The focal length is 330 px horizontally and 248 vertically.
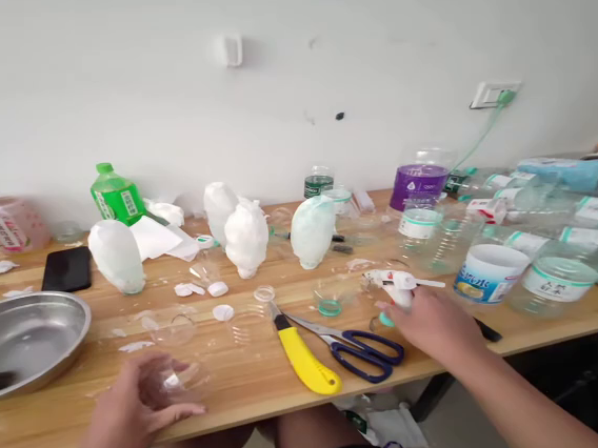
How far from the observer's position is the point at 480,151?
98.0cm

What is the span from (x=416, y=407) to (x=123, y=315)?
0.917 m

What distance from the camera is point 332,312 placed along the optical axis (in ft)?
1.611

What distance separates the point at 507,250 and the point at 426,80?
598mm

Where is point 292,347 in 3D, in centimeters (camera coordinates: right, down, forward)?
(-1.0, 20.8, 42.2)

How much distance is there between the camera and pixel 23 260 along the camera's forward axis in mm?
593

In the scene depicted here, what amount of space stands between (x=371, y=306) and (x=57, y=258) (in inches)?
27.58

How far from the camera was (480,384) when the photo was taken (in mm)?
331

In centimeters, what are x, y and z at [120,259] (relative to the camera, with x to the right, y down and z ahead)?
(-26.2, 6.9, 45.2)

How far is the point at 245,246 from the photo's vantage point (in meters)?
0.500

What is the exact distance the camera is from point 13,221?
556 mm

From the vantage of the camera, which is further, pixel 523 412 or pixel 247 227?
pixel 247 227

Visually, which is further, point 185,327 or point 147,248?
point 147,248

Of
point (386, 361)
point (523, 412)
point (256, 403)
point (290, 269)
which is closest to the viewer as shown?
point (523, 412)

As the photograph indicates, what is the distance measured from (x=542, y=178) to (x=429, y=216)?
50.7cm

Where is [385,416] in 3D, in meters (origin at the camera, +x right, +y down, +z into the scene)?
(0.243, 0.743, 1.002)

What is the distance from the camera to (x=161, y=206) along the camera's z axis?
0.659 metres

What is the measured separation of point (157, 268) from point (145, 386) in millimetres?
296

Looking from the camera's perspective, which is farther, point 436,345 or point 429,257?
point 429,257

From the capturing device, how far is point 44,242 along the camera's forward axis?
628 millimetres

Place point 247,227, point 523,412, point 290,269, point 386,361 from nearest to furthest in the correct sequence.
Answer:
point 523,412 → point 386,361 → point 247,227 → point 290,269

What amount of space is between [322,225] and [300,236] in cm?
4.0

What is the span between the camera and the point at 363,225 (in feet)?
2.393
